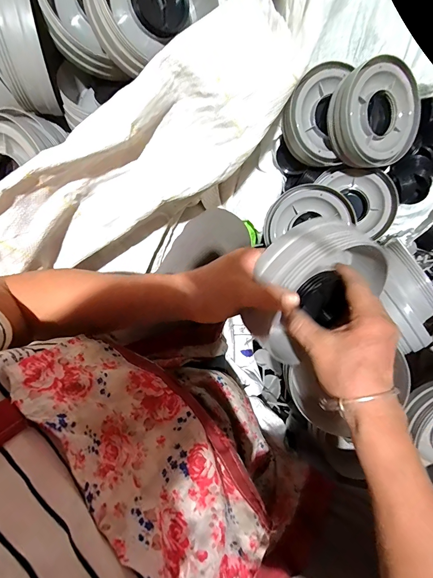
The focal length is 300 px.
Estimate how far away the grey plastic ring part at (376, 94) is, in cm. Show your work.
Edge pixels: (380, 55), (380, 168)
Physical size ~ 18.6 cm
Size in the image = 168 - 55 = 113 px
Distance from the camera = focal length * physical size / size in the image = 300 * 18.6 / 113 = 49.4 cm
